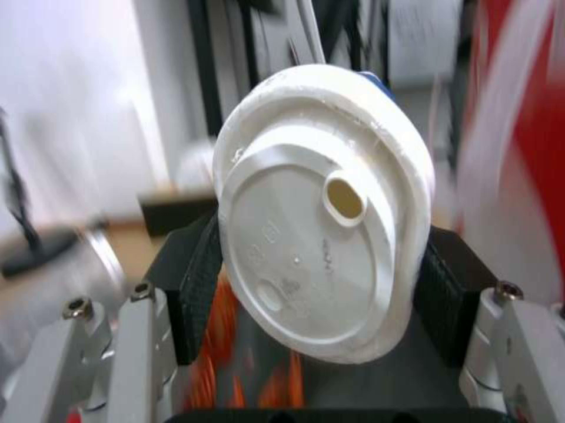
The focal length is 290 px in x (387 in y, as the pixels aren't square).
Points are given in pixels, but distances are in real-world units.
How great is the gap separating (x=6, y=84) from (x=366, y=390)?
3.221ft

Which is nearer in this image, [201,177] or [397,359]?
[397,359]

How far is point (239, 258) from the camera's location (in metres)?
0.120

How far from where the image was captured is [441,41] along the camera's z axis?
219.8cm

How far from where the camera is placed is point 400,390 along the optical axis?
0.298 metres

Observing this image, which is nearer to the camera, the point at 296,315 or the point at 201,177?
the point at 296,315

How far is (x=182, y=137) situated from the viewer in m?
0.796

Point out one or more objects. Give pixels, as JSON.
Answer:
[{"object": "blue-and-white lidded cup", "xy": [321, 211]}]

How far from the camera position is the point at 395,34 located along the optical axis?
2.222 meters

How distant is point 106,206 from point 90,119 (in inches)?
6.65

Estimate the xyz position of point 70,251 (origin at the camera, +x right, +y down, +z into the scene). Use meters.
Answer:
(-0.492, 0.067, 0.649)

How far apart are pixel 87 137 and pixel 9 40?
23.7cm

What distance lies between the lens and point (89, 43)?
658 millimetres

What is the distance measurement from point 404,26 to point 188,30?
1.949m

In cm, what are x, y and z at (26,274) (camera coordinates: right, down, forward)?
(-55.3, 9.8, 60.5)

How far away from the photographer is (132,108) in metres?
0.650

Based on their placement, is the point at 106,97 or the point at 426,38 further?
the point at 426,38

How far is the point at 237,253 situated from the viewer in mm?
119
